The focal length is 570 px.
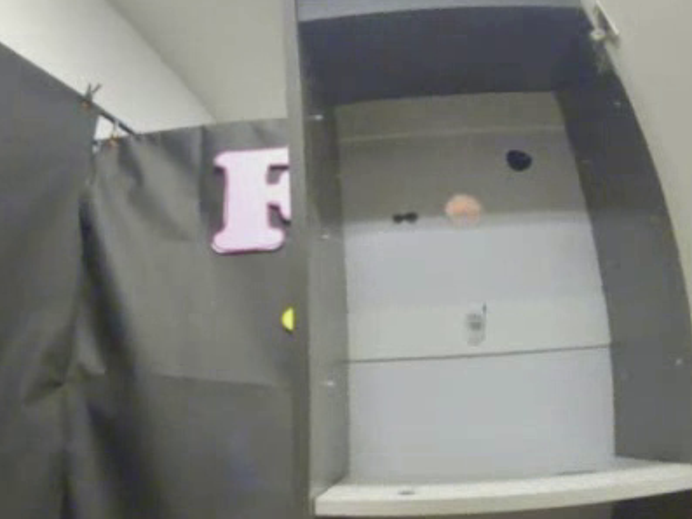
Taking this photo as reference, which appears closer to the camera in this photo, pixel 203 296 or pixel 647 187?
pixel 647 187

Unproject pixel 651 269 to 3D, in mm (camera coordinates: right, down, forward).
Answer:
(378, 5, 614)

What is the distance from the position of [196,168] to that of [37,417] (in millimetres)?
883

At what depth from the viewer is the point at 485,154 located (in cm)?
87.7

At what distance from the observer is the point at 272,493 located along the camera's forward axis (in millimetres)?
1027

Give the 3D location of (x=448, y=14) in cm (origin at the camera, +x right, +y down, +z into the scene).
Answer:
(14.6, -35.7, 65.2)

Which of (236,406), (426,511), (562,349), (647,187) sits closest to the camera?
(426,511)

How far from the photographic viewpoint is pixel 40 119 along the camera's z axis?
4.353 feet

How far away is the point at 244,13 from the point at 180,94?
26.30 inches

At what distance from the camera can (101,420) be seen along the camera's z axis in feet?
3.635

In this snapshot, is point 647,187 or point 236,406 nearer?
point 647,187

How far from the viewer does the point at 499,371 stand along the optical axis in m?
0.774

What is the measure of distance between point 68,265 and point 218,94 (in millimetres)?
2319

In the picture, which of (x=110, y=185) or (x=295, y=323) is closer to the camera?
(x=295, y=323)

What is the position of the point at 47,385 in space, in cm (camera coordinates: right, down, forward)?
(-66.1, 31.8, 108.5)

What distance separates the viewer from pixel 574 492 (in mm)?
423

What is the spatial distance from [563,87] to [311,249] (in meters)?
0.593

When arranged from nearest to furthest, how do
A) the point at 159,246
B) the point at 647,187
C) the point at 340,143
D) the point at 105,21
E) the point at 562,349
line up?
the point at 647,187 < the point at 562,349 < the point at 340,143 < the point at 159,246 < the point at 105,21

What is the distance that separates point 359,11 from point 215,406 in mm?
908

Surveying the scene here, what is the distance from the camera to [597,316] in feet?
2.523

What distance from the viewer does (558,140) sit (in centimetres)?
85.9

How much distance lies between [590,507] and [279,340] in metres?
0.784

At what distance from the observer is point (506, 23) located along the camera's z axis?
2.202 ft
